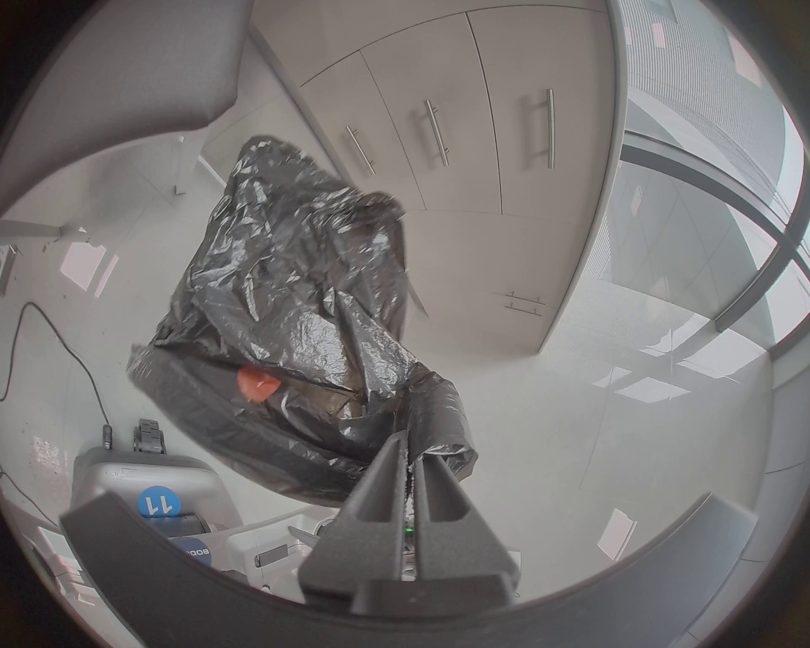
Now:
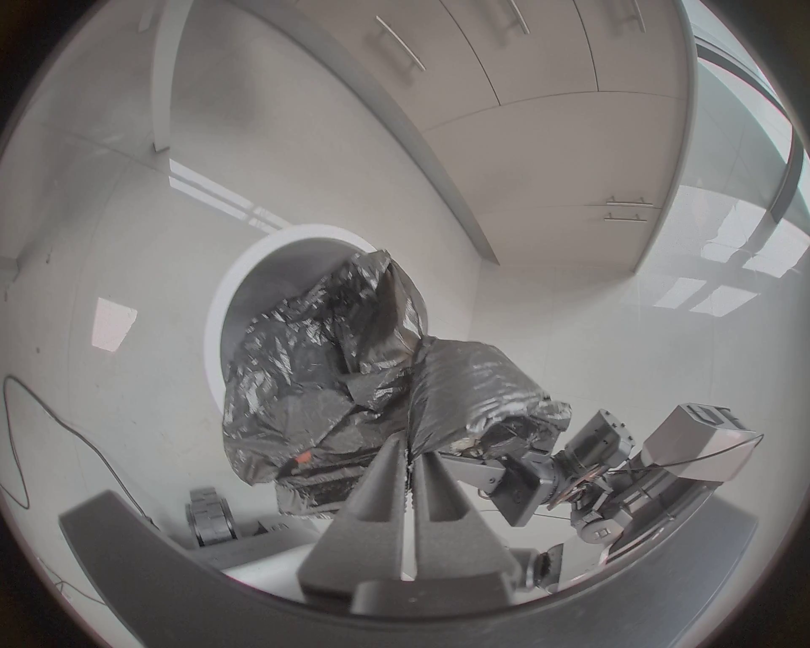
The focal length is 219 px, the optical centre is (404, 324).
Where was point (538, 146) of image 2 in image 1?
[453, 243]
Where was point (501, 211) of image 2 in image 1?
[427, 279]
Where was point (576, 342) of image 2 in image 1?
[469, 397]
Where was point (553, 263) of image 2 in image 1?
[470, 328]
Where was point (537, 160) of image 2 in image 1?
[452, 253]
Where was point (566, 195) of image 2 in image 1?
[475, 282]
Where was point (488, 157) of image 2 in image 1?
[416, 241]
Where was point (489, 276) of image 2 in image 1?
[418, 324]
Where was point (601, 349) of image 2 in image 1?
[488, 408]
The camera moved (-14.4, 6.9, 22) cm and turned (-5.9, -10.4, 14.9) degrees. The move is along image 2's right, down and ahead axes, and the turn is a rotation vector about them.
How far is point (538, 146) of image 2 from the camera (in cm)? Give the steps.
Match in image 1: (453, 243)
Lens distortion: too large to triangulate
Depth by eye ≈ 39.9 cm
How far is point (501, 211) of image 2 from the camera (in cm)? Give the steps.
Match in image 1: (427, 279)
Lens distortion: too large to triangulate
Depth by eye ≈ 69.5 cm
